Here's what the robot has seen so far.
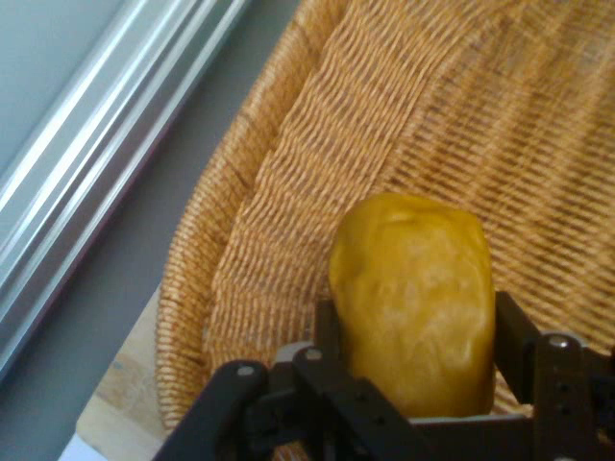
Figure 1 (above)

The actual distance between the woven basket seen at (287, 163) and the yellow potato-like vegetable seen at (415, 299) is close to 12.5 cm.
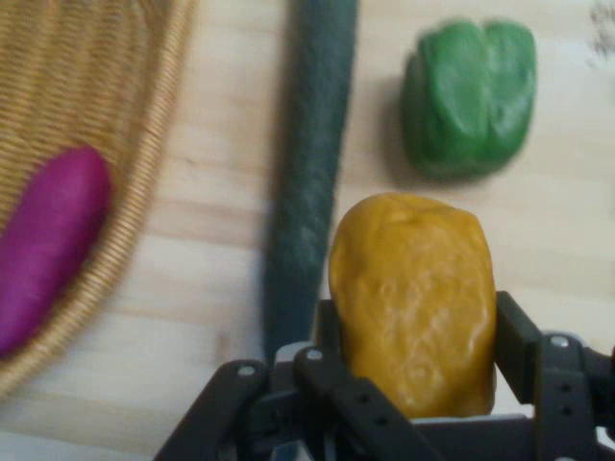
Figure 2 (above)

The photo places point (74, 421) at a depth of 31.7 cm.
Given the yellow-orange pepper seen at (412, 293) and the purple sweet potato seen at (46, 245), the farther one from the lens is the purple sweet potato.
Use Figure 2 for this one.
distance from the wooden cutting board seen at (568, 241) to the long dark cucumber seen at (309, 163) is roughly 15.8 cm
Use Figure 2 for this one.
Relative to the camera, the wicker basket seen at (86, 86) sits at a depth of 36.3 cm.
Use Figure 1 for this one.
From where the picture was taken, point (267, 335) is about 25.5 cm away.
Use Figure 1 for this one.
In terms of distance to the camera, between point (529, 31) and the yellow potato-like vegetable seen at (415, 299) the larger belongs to point (529, 31).
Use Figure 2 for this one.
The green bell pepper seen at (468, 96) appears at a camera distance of 29.9 cm.
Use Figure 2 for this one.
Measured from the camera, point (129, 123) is 35.5 cm away.
